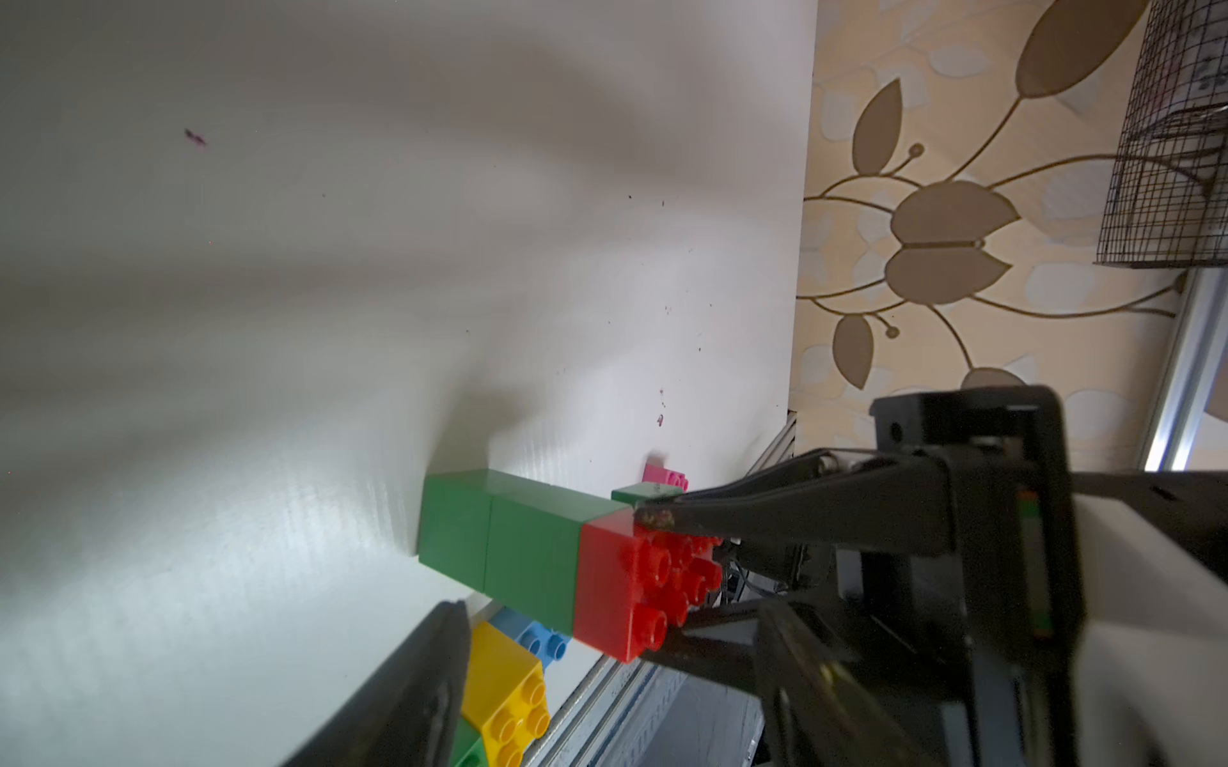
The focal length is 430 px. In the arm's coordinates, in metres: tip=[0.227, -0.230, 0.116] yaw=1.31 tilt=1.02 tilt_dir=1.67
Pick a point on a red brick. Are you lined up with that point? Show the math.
Red brick: at (615, 583)
Where the gripper would land if it went straight down: (374, 512)
Error right in the picture ≈ 0.024 m
Error up in the picture ≈ -0.010 m
Picture right, in the arm's axes = (cos(yaw), sin(yaw)) = (cos(1.31), sin(1.31)) = (0.258, 0.966)
Picture up, in the arm's axes = (-sin(yaw), cos(yaw)) = (-0.966, 0.258)
Move = error right · picture right + error up · picture up = 0.024 · (0.258, 0.966) + (-0.010) · (-0.966, 0.258) = (0.016, 0.021) m
New position = tip + move = (0.227, -0.230) + (0.016, 0.021) = (0.243, -0.209) m
Distance to move = √(0.016² + 0.021²) = 0.026 m
Lined up (within 0.02 m)? 0.026 ≥ 0.02, so no
